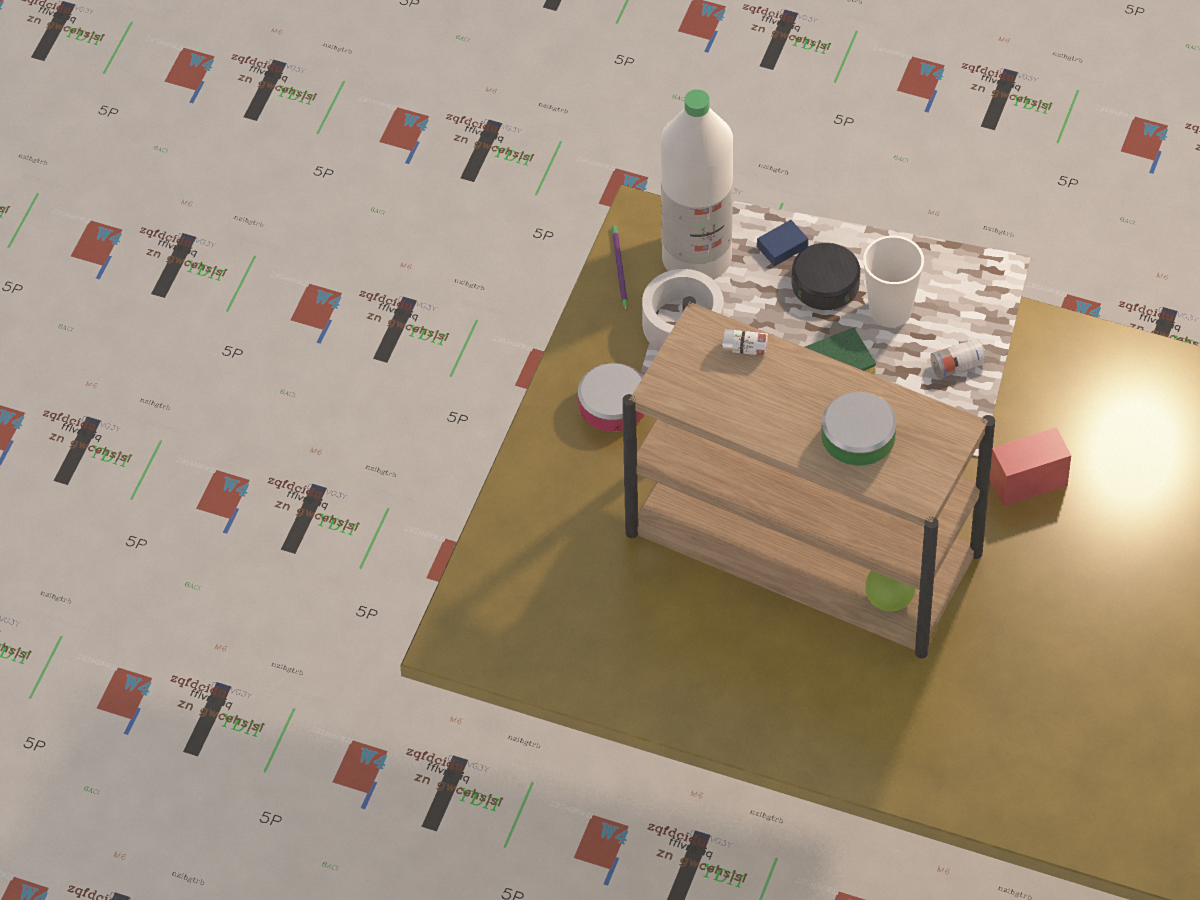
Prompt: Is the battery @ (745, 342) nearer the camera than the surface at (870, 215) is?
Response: yes

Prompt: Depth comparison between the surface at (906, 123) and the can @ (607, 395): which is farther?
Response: Between the surface at (906, 123) and the can @ (607, 395), the greater distance from the camera belongs to the surface at (906, 123).

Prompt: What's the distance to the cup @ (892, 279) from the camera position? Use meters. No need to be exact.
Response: The cup @ (892, 279) has a depth from the camera of 5.6m.

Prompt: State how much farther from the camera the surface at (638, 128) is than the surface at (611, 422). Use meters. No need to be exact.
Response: Taking the surface at (611, 422) as the reference, the surface at (638, 128) is farther away by 1.5m.

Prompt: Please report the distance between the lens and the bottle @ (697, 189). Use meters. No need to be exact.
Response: Measured from the camera, the bottle @ (697, 189) is 5.5m away.

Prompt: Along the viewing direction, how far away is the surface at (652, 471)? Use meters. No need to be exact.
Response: The camera's distance to the surface at (652, 471) comes out to 5.3m.

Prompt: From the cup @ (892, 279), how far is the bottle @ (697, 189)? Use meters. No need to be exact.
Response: The distance separating the cup @ (892, 279) and the bottle @ (697, 189) is roughly 0.3m.

